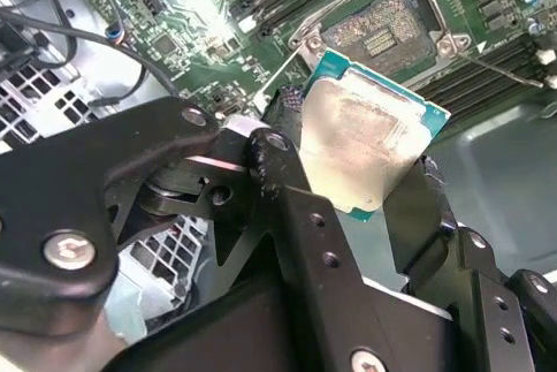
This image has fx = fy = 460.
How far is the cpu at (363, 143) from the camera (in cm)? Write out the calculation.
True span ≈ 4.1 cm
Opposite edges: (302, 110), (409, 168)
Apparent span = √((409 − 302)² + (168 − 110)²) = 122 px
Distance from the camera = focal length × true span / apparent span = 460 × 4.1 / 122 = 15.5 cm
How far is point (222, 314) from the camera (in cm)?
6.7
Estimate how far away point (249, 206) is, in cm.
11.2
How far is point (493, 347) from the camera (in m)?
0.079
